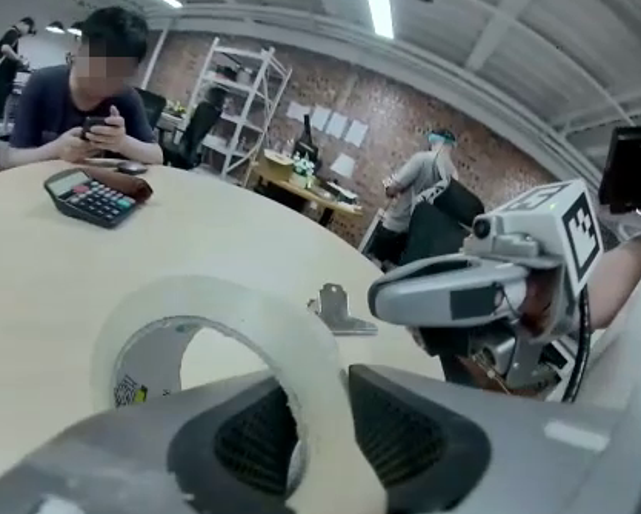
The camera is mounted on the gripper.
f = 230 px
farther one between the surface at (x=391, y=363) and the surface at (x=365, y=39): The surface at (x=365, y=39).
distance camera to the surface at (x=212, y=70): 2.5 m.
the surface at (x=369, y=210) distance from viewpoint: 2.9 m.
farther of the surface at (x=425, y=111) and the surface at (x=417, y=66): The surface at (x=425, y=111).
camera range to the surface at (x=477, y=142): 2.4 m.
range the surface at (x=365, y=39) to the surface at (x=425, y=111): 1.1 m.
